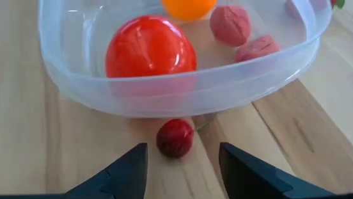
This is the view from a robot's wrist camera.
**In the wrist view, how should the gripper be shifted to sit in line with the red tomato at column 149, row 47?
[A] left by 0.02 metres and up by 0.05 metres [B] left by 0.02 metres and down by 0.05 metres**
A

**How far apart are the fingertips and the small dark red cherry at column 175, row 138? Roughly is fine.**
0.02 metres

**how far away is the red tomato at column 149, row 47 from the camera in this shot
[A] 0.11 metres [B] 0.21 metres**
A

